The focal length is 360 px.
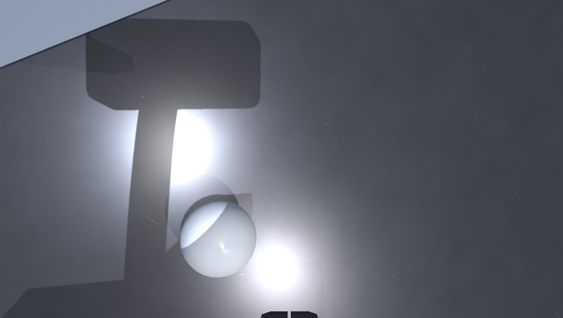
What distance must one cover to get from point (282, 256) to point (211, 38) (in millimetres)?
193

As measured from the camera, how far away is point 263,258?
0.31 meters

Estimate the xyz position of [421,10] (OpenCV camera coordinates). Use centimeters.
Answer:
(13.0, -13.9, 33.3)

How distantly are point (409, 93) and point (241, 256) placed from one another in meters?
0.22

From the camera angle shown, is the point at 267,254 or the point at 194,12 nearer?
the point at 194,12

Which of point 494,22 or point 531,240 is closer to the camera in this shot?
point 494,22

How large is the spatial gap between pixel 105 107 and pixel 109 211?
7.8 cm

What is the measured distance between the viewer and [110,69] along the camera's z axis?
26.5 centimetres

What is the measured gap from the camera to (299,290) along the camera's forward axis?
12.77 inches

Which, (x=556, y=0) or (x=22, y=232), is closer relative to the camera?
(x=22, y=232)

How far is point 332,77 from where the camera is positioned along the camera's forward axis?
0.32 m

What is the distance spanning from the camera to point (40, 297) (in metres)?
0.27

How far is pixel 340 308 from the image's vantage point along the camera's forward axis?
0.34 m

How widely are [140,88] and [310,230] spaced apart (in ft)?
0.61

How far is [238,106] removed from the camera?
11.56 inches

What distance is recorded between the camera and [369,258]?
0.34m

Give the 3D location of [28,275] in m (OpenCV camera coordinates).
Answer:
(-0.185, 0.085, 0.262)

